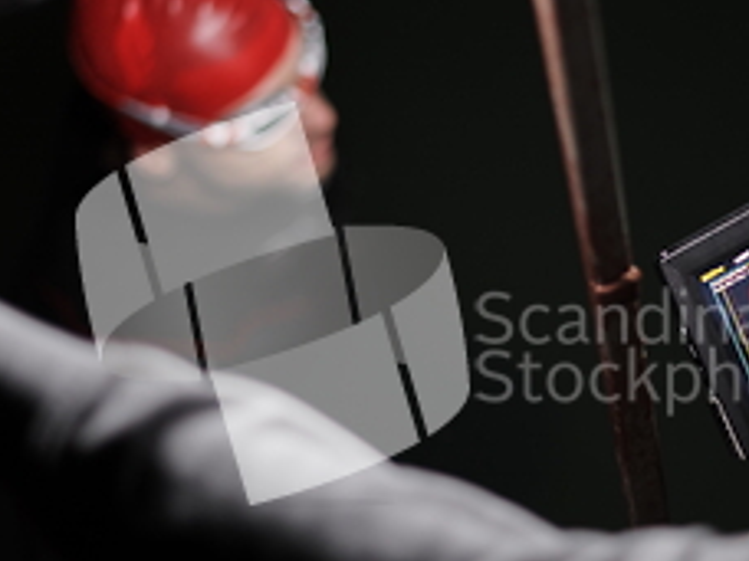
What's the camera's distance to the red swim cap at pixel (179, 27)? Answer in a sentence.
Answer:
The depth is 1.34 metres.
